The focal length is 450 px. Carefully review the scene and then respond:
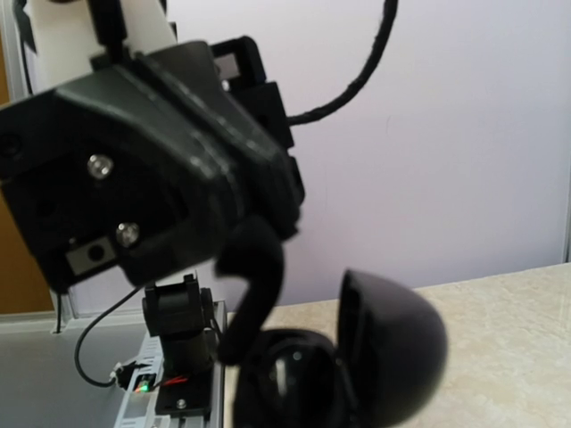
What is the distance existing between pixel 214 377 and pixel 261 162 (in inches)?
22.34

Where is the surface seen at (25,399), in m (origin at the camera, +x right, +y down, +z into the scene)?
(-0.353, 0.257, 0.554)

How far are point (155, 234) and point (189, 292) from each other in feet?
1.41

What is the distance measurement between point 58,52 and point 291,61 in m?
0.62

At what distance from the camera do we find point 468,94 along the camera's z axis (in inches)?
30.37

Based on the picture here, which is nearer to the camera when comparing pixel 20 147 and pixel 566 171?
pixel 20 147

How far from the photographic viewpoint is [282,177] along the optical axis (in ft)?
0.26

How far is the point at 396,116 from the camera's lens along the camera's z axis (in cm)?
77.0

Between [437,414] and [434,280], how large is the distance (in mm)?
413

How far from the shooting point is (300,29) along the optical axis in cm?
71.1

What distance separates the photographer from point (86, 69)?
0.15 meters

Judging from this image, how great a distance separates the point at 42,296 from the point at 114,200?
807 millimetres

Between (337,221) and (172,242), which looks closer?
(172,242)

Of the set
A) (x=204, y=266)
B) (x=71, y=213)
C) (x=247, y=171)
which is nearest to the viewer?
(x=247, y=171)

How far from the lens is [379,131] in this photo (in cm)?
77.4

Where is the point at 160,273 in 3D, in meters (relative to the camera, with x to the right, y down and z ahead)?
(-0.033, 0.016, 0.122)

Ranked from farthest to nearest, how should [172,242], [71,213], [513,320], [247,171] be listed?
[513,320]
[71,213]
[172,242]
[247,171]

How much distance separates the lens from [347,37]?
0.72 metres

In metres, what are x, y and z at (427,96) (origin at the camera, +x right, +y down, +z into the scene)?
(0.258, -0.207, 0.766)

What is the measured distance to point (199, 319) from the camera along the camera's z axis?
0.55m

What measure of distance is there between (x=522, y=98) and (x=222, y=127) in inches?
33.97

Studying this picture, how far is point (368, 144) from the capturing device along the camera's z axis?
0.78 m

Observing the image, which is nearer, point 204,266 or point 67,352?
point 67,352
